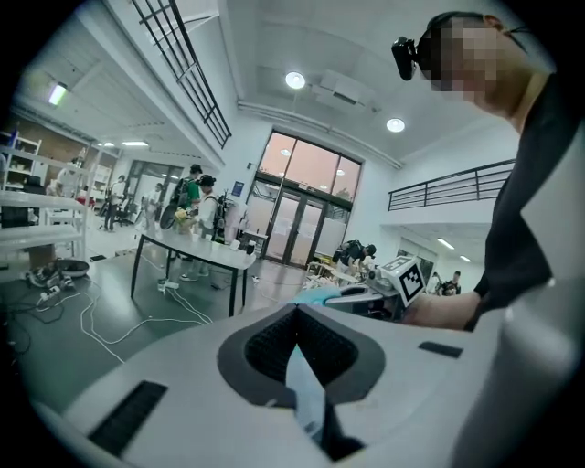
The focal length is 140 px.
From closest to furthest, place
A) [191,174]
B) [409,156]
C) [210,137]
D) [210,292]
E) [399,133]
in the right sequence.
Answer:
[210,292] → [191,174] → [210,137] → [399,133] → [409,156]

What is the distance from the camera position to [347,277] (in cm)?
222.9

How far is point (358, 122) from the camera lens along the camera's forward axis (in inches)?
136.40

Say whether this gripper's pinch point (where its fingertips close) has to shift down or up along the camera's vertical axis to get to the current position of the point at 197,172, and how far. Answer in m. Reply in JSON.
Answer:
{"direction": "up", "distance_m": 1.188}

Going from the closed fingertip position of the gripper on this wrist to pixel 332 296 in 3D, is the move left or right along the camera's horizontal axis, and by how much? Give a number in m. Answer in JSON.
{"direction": "right", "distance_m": 0.068}

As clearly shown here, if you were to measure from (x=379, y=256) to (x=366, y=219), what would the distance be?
56.41 inches

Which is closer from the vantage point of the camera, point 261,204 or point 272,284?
point 272,284

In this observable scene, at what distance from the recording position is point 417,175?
11.063 feet

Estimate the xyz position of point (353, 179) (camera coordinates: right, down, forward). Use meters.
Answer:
(2.171, -2.054, 4.675)

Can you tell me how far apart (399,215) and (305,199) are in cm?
309.6

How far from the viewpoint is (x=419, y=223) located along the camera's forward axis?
2.996 metres

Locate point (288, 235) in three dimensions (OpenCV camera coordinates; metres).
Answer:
(-0.186, 0.001, 4.461)

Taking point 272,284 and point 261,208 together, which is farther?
point 261,208

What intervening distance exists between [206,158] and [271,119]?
2.689m

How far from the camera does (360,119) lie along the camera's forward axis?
11.013 feet

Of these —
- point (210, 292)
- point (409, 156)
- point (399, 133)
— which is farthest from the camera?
point (409, 156)

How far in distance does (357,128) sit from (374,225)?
3.356 metres

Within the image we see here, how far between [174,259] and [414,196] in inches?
249.93

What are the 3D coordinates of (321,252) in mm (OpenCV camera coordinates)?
(921, 592, 4636)

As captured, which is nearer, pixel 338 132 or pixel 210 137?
pixel 210 137

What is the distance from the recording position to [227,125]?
3.338 metres

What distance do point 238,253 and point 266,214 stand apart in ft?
9.985

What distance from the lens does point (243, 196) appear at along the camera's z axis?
3.961m

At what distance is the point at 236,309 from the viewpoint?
60.91 inches

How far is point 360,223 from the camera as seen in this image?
4.432m

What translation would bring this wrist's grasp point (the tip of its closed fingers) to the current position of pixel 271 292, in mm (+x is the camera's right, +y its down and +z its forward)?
(-402, 956, 2238)

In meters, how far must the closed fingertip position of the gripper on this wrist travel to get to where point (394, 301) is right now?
0.207
